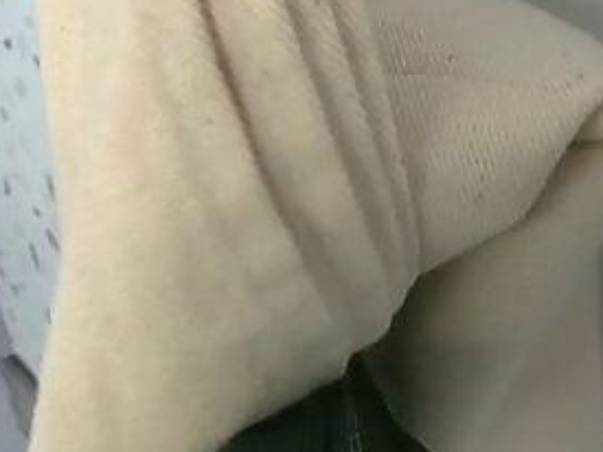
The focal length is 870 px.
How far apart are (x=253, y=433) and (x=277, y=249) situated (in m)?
0.023

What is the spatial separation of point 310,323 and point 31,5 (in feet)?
1.055

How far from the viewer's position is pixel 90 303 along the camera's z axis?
11.1 cm

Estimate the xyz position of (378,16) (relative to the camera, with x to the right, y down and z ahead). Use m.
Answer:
(0.011, -0.029, 0.122)

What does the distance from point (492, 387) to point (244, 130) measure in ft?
0.195

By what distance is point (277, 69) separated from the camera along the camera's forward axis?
0.349 feet

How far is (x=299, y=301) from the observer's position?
0.352ft

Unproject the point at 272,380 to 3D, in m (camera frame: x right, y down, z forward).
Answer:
(-0.004, 0.019, 0.108)

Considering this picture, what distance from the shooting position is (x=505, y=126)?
11.4cm

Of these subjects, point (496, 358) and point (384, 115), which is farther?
point (496, 358)

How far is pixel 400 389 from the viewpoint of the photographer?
0.136 meters

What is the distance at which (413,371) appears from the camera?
13.5 cm

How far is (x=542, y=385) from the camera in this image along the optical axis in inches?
6.31

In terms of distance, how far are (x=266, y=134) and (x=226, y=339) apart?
2.5 centimetres

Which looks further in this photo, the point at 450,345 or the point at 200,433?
the point at 450,345

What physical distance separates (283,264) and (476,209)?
29 mm

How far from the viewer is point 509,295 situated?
129mm

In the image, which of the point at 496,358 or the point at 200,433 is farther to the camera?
the point at 496,358

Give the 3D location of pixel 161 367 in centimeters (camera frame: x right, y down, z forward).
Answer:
(-1.7, 1.8, 10.7)

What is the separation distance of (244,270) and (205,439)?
2.1 centimetres

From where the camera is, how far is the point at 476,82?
0.380ft
